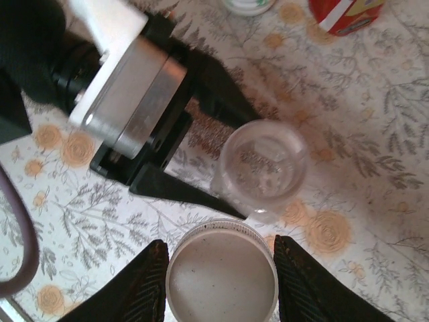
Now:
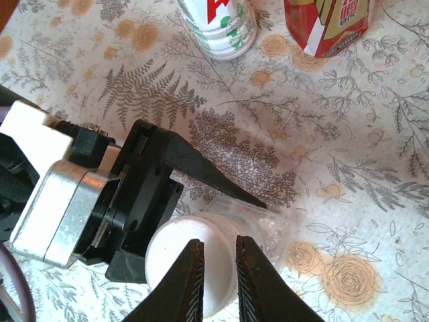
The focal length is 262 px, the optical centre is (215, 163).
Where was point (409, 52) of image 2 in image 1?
[404, 48]
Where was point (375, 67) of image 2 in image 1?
[375, 54]
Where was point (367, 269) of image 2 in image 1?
[343, 224]
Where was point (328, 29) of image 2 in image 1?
[354, 6]
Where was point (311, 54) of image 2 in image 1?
[325, 29]
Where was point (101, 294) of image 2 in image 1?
[75, 232]
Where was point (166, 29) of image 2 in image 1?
out of view
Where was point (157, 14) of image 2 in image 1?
out of view
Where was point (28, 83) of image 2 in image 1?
out of view
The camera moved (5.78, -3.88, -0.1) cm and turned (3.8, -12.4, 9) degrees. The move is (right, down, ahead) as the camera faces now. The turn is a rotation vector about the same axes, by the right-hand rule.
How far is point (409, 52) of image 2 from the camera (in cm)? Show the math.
Match in image 1: (404, 48)
Lens distortion: small
Corrected for the turn = (404, 48) rotated by (-3.8, 12.4, -9) degrees = (474, 10)
Disparity in x = 474 - 409 = 65 px
Pixels from centre = 474 - 215 = 259 px
Depth = (focal length * move right - pixels from centre * move ahead) / disparity = (262 * 5.78 - 259 * (-0.1)) / 65 = (1514.36 - (-25.9)) / 65 = 1540.26 / 65 = 23.7 cm
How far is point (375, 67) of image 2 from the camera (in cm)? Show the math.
Match in image 1: (375, 54)
Lens distortion: small
Corrected for the turn = (375, 54) rotated by (-3.8, 12.4, -9) degrees = (437, 26)
Disparity in x = 437 - 375 = 62 px
Pixels from centre = 437 - 215 = 222 px
Depth = (focal length * move right - pixels from centre * move ahead) / disparity = (262 * 5.78 - 222 * (-0.1)) / 62 = (1514.36 - (-22.2)) / 62 = 1536.56 / 62 = 24.8 cm
